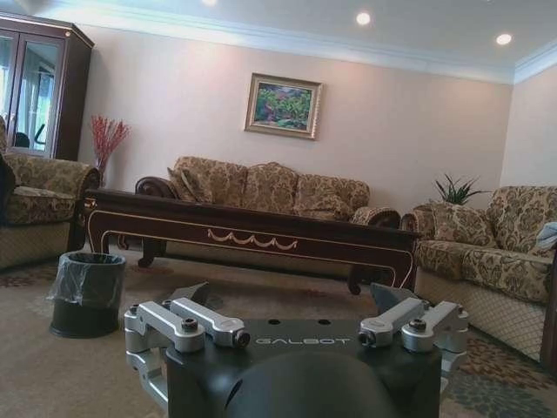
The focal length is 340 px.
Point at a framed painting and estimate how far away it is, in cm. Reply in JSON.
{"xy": [283, 104], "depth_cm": 378.2}
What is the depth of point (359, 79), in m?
3.812
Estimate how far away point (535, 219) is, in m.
2.212
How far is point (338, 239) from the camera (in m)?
1.726
